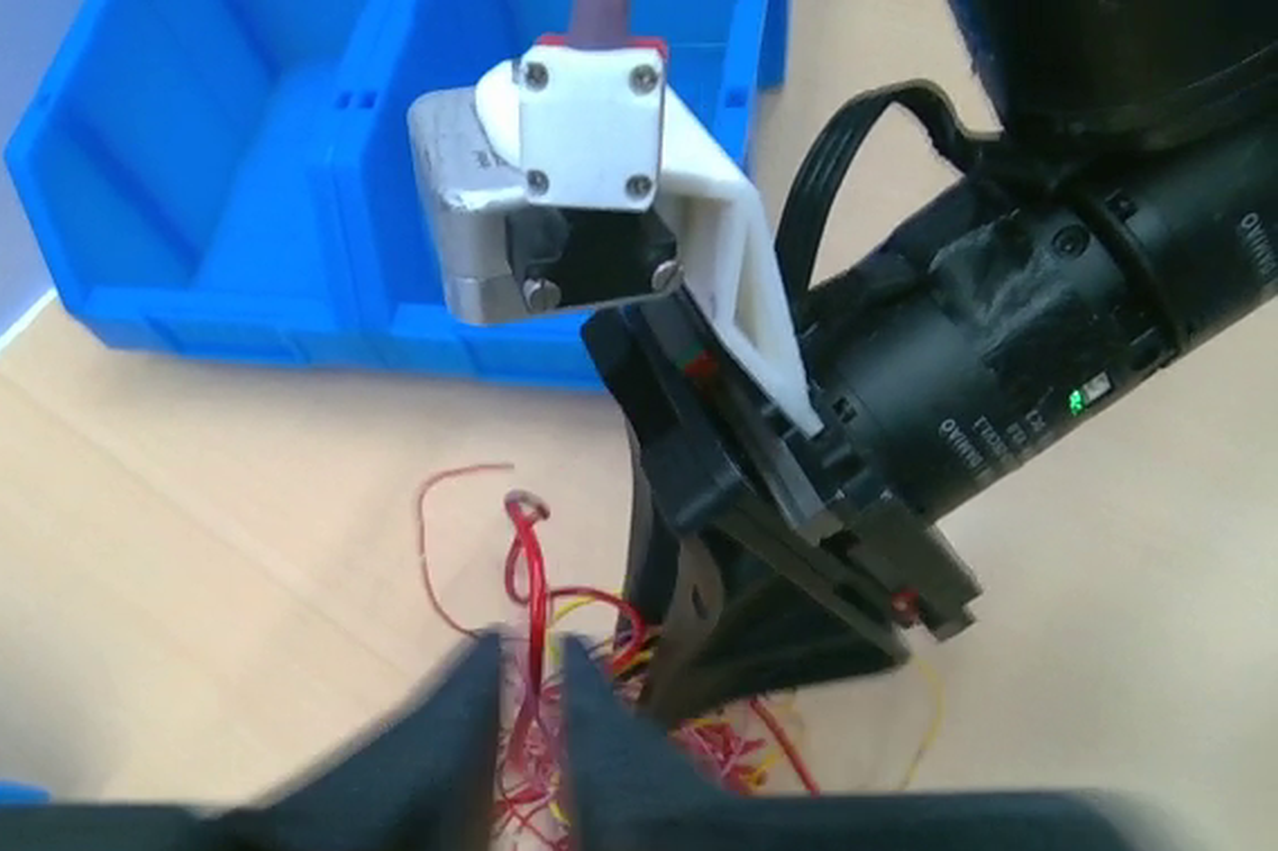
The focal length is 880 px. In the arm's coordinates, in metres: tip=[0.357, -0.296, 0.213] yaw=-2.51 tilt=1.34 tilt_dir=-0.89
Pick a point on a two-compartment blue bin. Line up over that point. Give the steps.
Two-compartment blue bin: at (212, 169)
Spot straight below the gripper: (651, 818)
Gap right in the picture ≈ -0.213 m
Gap up in the picture ≈ 0.332 m
Picture right, in the arm's axes = (cos(yaw), sin(yaw)) = (cos(-2.51), sin(-2.51)) = (-0.807, -0.590)
Picture up, in the arm's axes = (-sin(yaw), cos(yaw)) = (0.590, -0.807)
Move = gap right × picture right + gap up × picture up = -0.213 × (-0.807, -0.590) + 0.332 × (0.590, -0.807) = (0.368, -0.142) m
Goal = tip + move = (0.357, -0.296) + (0.368, -0.142) = (0.725, -0.438) m
Distance to move = √(0.368² + (-0.142)²) = 0.394 m
Lined up before the move (within 0.02 m)? 0.394 ≥ 0.02, so no
